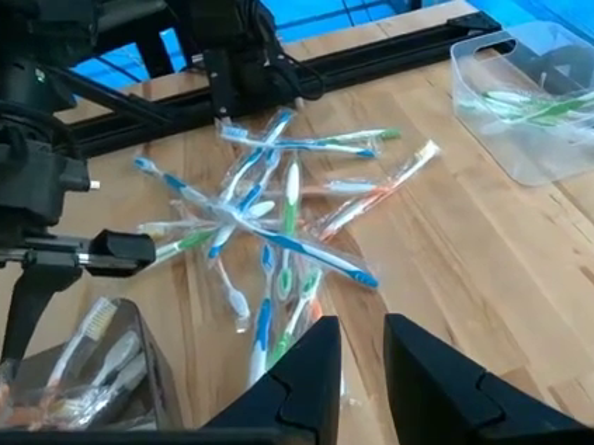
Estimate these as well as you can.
1. Along the direction of approach, how far does the toothbrush seen at 267,261 lie ahead of the tips? Answer in mm.
321mm from the fingertips.
2. Tell me which way, left or right, the TCP should go for the toothbrush seen at 267,261.
Should be left.
